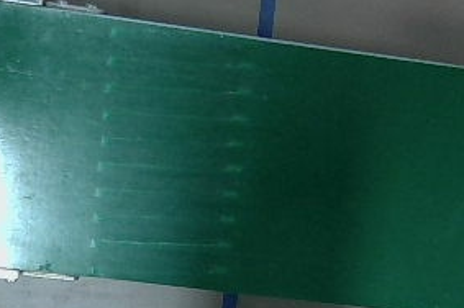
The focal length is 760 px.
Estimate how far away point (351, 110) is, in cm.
44.7
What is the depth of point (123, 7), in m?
0.490
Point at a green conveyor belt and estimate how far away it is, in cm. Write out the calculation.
Location: (64, 141)
Endpoints: (305, 299), (332, 50)
Apparent size = √((332 - 305)² + (299 - 50)²) = 250 px
Actual size ≈ 14.9 cm
Depth = focal length × actual size / apparent size = 760 × 14.9 / 250 = 45.3 cm
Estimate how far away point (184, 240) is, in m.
0.451
